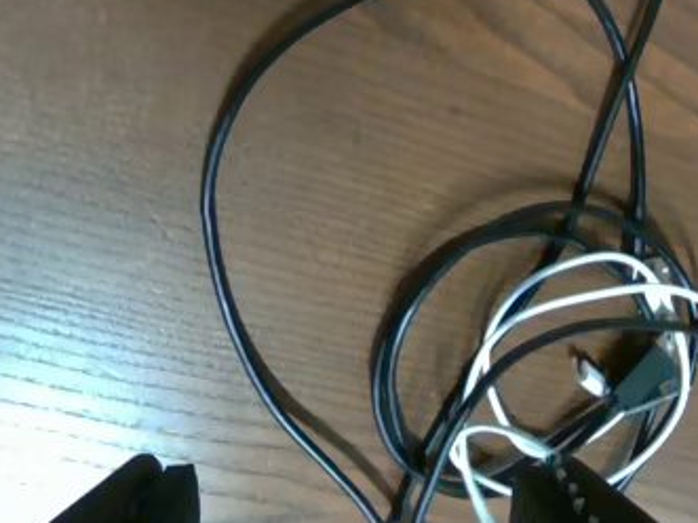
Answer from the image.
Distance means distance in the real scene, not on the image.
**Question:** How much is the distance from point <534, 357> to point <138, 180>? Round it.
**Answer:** 7 inches

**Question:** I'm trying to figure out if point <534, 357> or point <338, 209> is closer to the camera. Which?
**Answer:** Point <338, 209>

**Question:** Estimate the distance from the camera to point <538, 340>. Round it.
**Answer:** 11 inches

